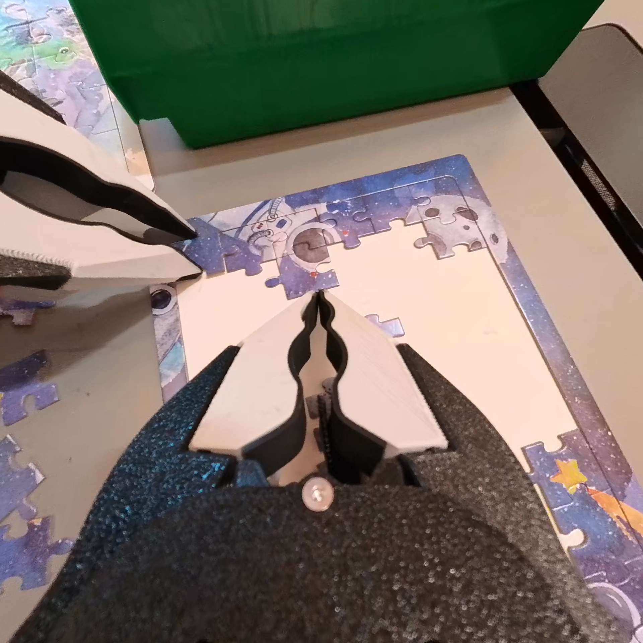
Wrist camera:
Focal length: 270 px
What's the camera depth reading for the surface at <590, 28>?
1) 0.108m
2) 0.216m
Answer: 2) 0.216m
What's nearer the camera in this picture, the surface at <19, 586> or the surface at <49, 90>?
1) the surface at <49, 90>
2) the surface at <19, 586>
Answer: 2) the surface at <19, 586>
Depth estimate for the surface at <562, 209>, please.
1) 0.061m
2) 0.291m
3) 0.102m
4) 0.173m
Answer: 4) 0.173m
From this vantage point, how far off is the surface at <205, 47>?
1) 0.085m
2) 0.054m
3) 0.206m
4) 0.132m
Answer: 4) 0.132m
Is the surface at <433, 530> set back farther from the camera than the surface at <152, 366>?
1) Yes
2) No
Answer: 2) No
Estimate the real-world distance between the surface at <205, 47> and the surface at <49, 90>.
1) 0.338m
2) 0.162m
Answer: 2) 0.162m
